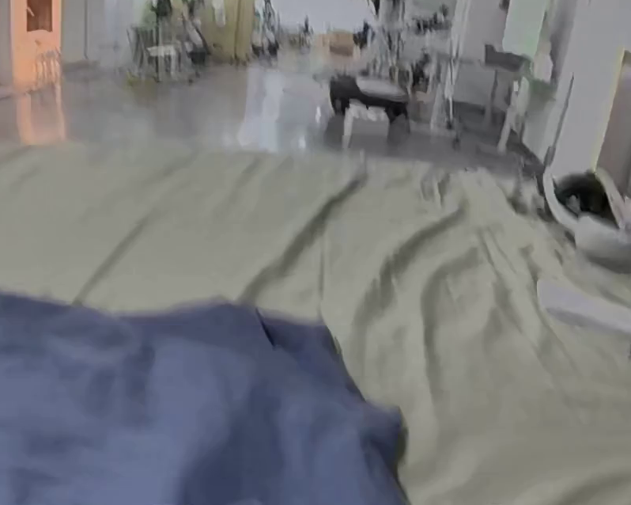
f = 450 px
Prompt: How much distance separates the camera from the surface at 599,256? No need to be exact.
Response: About 0.6 metres.

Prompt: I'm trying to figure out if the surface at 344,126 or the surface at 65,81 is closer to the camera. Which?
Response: The surface at 344,126.

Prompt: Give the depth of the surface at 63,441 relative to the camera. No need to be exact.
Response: About 0.3 metres.

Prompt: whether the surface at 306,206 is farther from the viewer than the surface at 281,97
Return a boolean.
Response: False

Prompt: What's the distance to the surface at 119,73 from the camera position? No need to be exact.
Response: About 5.9 metres.

